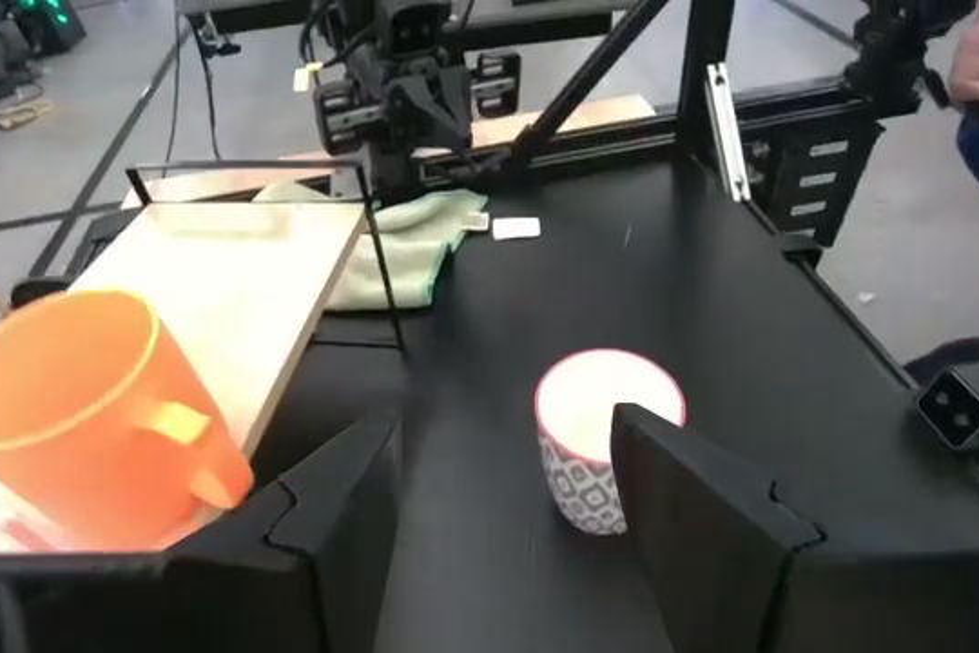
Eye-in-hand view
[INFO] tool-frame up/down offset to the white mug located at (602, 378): Down 92 mm.
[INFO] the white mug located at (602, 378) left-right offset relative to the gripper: Right 78 mm.
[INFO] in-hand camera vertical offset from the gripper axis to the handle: Down 81 mm.
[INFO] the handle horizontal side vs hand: Left.
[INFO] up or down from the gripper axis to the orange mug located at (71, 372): Down.
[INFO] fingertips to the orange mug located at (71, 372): 247 mm.
